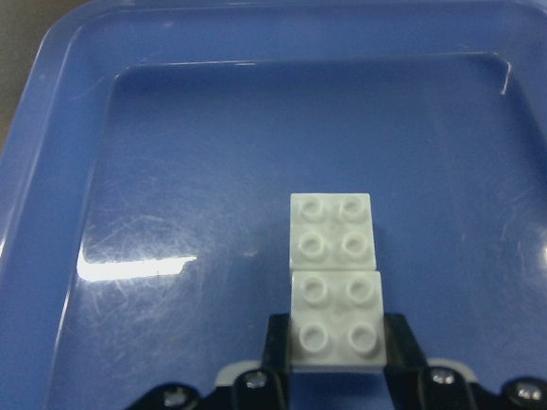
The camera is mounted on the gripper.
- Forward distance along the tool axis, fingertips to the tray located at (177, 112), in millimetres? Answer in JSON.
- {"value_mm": 74}
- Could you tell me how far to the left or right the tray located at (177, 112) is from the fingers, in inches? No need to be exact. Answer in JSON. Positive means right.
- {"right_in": -3}
